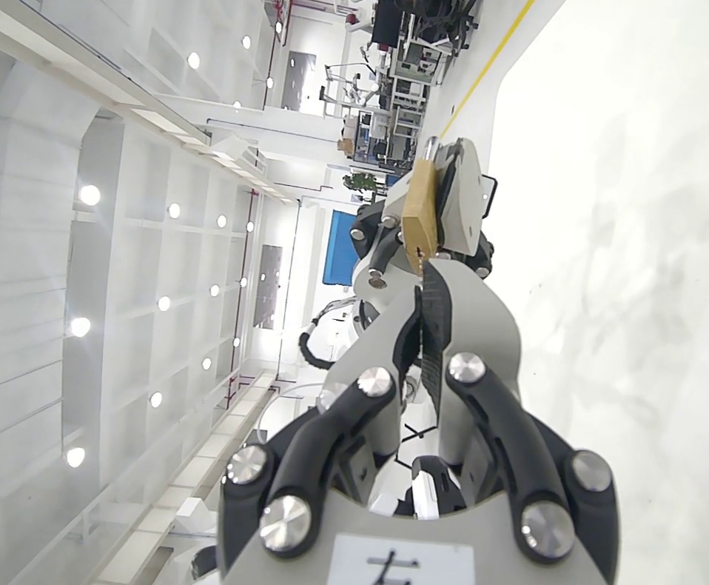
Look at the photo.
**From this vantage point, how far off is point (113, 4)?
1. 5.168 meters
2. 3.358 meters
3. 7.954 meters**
2

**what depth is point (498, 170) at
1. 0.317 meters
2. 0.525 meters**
2

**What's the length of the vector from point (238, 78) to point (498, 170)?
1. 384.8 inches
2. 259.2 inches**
2

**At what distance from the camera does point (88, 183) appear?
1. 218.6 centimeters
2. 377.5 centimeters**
2

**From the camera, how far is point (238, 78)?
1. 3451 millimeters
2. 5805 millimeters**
2

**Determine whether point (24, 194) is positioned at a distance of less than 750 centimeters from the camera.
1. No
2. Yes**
2

